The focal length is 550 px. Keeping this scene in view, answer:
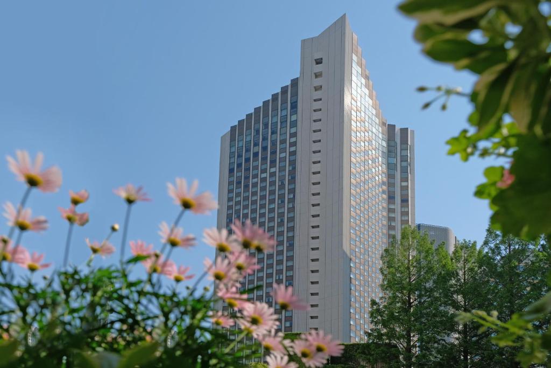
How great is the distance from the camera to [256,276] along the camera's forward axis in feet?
118

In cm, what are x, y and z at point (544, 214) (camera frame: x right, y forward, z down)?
(28, 58, 3)

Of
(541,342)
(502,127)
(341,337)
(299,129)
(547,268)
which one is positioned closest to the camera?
(541,342)

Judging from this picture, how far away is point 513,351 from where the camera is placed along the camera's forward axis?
15414mm

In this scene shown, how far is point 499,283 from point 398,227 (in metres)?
25.5

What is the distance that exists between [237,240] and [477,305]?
17911 mm

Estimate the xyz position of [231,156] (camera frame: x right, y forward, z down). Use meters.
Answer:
(-3.58, 44.97, -2.24)

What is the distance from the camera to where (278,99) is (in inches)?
1661

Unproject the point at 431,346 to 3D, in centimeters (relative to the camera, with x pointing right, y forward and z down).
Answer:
(480, 1697, 501)

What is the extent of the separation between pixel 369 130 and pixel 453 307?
24302mm

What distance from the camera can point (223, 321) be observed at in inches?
50.8

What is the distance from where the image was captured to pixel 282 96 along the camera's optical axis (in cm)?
4200

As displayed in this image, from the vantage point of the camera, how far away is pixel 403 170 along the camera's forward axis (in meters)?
44.2

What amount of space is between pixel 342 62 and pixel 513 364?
1021 inches

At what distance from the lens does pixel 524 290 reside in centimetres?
1695

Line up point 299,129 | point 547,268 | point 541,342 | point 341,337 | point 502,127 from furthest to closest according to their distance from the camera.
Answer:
point 299,129 → point 341,337 → point 547,268 → point 502,127 → point 541,342

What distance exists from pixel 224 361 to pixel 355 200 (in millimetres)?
35815

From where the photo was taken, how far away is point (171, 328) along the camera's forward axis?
1.10 meters

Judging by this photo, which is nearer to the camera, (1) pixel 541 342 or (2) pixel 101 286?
(1) pixel 541 342

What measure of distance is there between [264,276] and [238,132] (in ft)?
42.8

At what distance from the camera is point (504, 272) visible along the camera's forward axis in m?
17.4

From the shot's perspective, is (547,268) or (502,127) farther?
(547,268)

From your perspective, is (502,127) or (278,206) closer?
(502,127)
